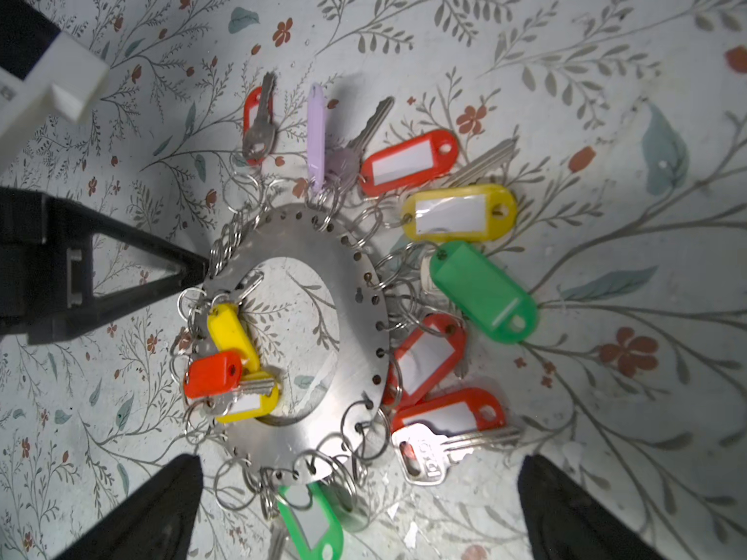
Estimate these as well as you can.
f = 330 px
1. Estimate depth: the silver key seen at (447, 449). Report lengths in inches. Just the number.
5.5
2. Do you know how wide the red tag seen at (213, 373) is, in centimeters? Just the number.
2.2
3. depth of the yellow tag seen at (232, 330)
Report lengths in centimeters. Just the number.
19.4
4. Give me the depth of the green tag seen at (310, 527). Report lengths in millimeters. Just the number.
166
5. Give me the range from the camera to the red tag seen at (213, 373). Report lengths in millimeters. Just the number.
190
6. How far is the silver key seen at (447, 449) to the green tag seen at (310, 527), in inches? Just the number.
3.3
